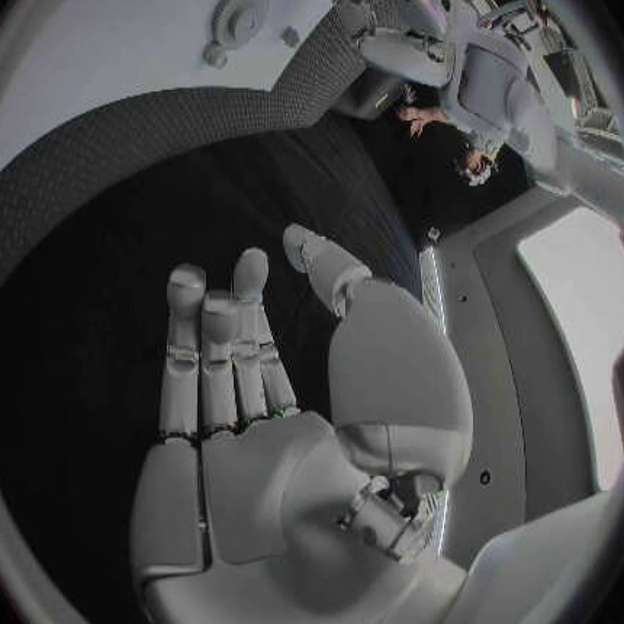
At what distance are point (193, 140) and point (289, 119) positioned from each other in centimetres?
31.5

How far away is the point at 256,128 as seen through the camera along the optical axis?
336 millimetres

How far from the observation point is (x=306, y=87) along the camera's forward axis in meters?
0.328

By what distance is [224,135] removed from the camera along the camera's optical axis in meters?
0.268

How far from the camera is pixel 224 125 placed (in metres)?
0.244

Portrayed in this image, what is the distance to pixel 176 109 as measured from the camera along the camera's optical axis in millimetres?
141

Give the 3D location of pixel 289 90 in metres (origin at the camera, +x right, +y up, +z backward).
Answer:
(-0.041, 0.362, -0.295)

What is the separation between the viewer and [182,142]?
0.195 metres

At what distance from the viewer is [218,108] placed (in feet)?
0.651

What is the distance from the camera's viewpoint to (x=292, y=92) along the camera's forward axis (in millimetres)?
308

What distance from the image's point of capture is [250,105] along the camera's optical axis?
25.1cm

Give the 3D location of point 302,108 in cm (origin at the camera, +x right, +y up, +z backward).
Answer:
(-1.9, 43.7, -41.0)

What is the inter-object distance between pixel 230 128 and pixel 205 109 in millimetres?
96

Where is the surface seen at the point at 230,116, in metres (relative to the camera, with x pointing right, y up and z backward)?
(-0.131, 0.255, -0.237)
